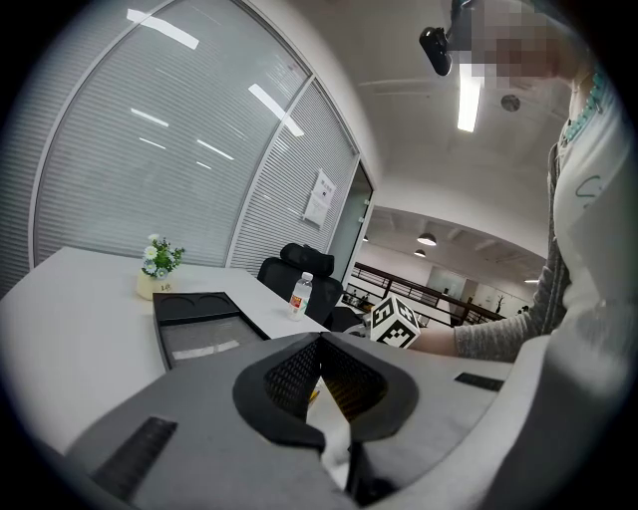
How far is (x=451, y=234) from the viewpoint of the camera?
11.532ft

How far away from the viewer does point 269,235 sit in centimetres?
107.1

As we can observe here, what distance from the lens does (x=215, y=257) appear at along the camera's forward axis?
794 millimetres

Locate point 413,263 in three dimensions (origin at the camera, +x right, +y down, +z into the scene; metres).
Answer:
(2.887, 0.219, 4.178)

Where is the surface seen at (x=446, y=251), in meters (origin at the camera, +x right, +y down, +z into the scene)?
(3.821, -0.146, 3.742)

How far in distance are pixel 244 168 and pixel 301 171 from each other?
0.484 m

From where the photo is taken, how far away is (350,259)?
8.156 feet

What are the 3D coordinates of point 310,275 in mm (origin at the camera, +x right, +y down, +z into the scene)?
(-32, 72, 558)

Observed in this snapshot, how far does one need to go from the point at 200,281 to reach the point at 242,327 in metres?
0.405

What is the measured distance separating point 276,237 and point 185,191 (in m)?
0.674

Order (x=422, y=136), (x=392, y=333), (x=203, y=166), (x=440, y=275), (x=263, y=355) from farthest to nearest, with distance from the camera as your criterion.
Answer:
(x=440, y=275)
(x=422, y=136)
(x=203, y=166)
(x=392, y=333)
(x=263, y=355)

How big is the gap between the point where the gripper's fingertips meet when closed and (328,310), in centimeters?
72.8

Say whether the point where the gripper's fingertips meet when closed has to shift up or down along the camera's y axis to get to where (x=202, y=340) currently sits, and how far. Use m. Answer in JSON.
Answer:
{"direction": "down", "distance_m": 0.105}

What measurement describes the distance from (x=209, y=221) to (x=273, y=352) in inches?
35.04

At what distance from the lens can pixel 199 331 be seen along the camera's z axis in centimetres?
23.6

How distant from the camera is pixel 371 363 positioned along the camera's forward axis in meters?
0.063

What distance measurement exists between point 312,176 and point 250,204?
24.56 inches

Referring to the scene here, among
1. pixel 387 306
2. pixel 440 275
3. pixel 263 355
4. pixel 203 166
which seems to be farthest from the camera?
pixel 440 275

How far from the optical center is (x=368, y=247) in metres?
4.733

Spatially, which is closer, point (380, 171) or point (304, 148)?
point (304, 148)

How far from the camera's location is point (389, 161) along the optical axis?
250.7 centimetres

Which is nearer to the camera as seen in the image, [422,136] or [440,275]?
[422,136]

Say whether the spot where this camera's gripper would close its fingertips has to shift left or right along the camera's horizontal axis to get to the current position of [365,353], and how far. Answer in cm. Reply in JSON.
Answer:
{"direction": "right", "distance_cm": 1.8}

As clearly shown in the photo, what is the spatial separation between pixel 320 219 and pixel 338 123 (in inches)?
40.96

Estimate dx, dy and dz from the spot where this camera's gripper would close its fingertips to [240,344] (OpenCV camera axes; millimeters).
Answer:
(-166, 124, 148)

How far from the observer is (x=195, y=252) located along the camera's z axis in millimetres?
690

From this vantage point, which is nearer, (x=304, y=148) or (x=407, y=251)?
(x=304, y=148)
